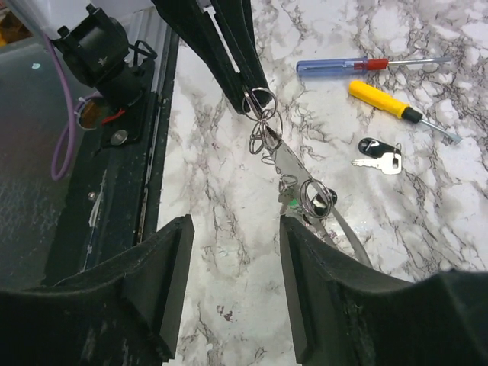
Looking at the picture, are the fingertips to the right or to the left of the thin silver key?
Answer:
left
Is the yellow-handled screwdriver seen at 361,91 too far for the gripper's fingertips, given they can travel 13 centimeters at most? (yes/no)
Answer:
yes
Horizontally, does moving the gripper right lead away from the blue screwdriver seen at 338,66? (yes/no)
Answer:
no
Is the black tag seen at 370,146 right of the claw? (yes/no)
Answer:
yes
